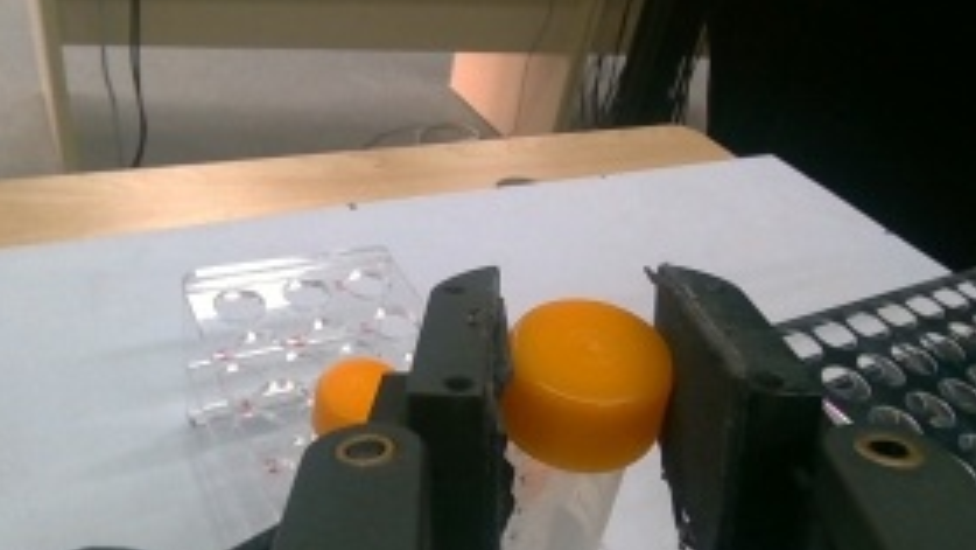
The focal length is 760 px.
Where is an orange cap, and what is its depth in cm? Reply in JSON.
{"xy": [589, 355], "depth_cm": 10.0}
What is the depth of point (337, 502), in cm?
6.3
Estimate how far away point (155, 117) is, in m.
1.895
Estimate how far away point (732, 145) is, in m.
1.516
